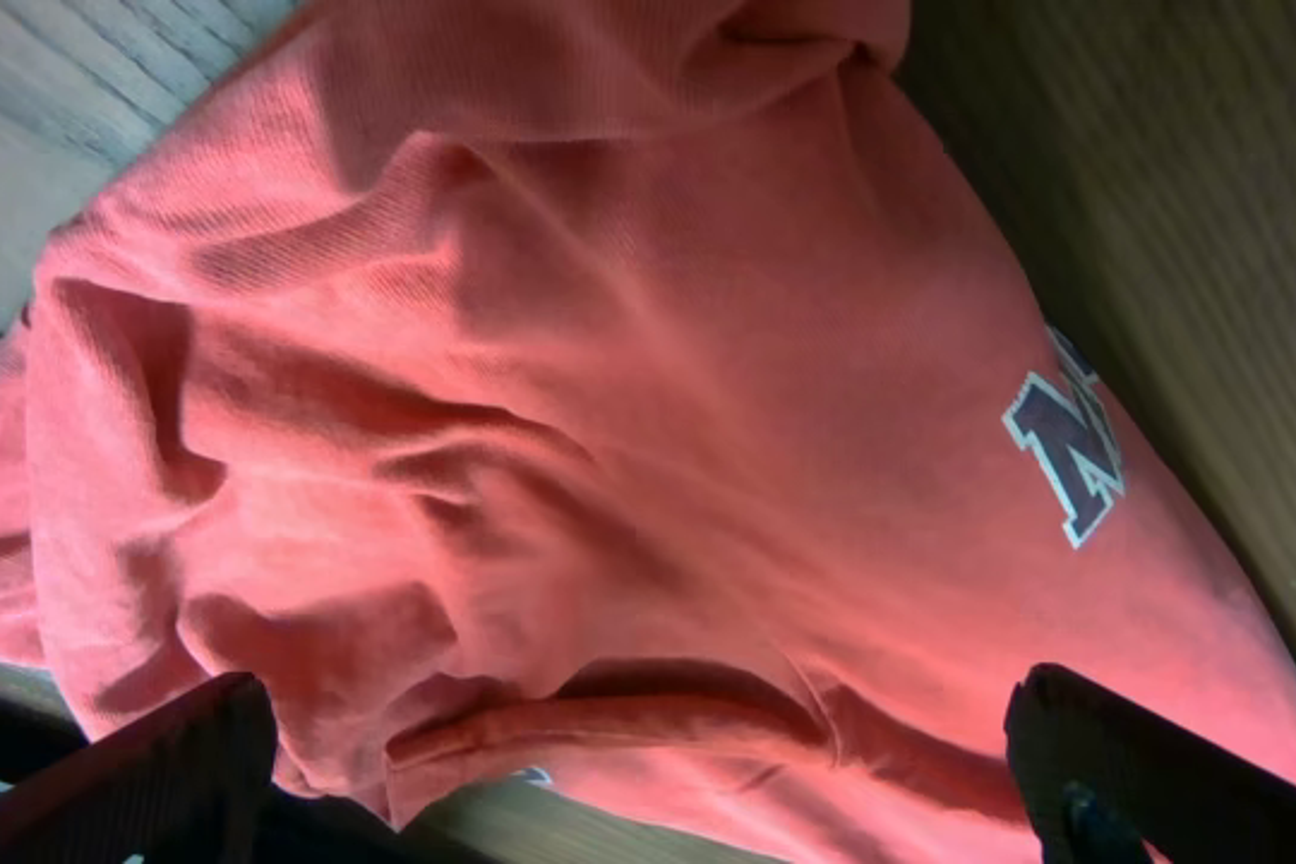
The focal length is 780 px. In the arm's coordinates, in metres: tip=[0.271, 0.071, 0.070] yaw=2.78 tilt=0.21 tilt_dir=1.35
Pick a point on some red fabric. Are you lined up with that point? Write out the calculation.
Red fabric: at (474, 428)
Spot straight below the gripper: (628, 406)
Gap right in the picture: about -0.030 m
Gap up in the picture: about -0.007 m
Picture right, in the arm's axes = (cos(yaw), sin(yaw)) = (cos(2.78), sin(2.78)) = (-0.935, 0.354)
Picture up, in the arm's axes = (-sin(yaw), cos(yaw)) = (-0.354, -0.935)
Move = gap right * picture right + gap up * picture up = -0.030 * (-0.935, 0.354) + (-0.007) * (-0.354, -0.935) = (0.031, -0.004) m
New position = tip + move = (0.271, 0.071) + (0.031, -0.004) = (0.302, 0.067) m
Length of the move = sqrt(0.031^2 + (-0.004)^2) = 0.031 m
Lined up (within 0.02 m)? 0.031 >= 0.02, so no
